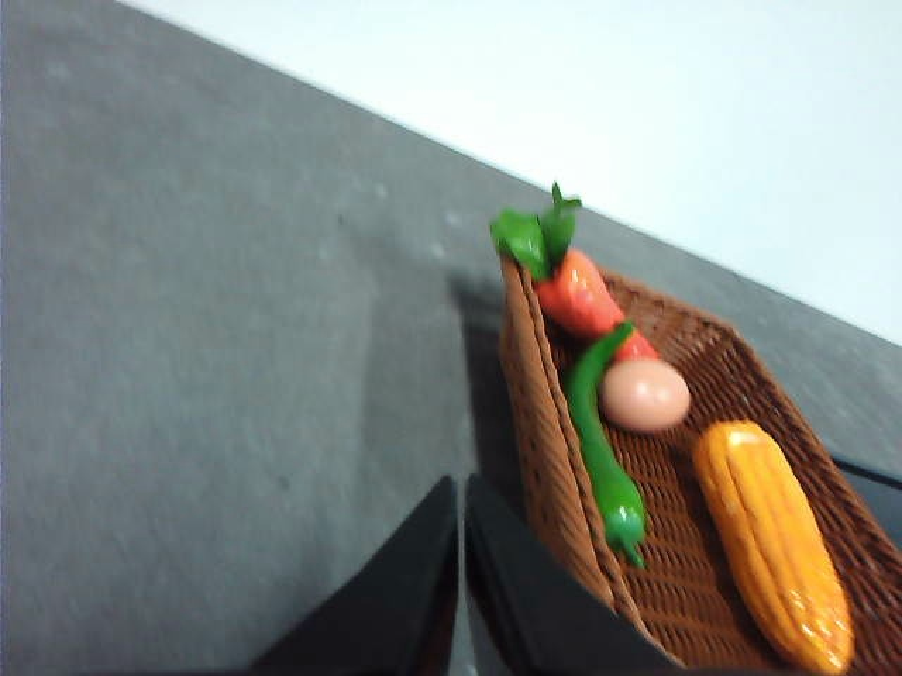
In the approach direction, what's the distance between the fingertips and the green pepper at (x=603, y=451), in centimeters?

16 cm

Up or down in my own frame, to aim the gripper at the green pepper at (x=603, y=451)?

down

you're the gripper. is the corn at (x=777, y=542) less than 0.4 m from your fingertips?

yes

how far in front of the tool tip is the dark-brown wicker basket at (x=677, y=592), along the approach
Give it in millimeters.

133 mm

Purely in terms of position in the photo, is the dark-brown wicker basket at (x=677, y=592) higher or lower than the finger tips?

lower

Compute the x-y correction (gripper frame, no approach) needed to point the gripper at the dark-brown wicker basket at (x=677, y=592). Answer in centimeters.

10 cm right, then 14 cm down

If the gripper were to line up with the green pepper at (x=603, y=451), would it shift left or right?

right

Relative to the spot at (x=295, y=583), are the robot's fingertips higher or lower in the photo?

higher

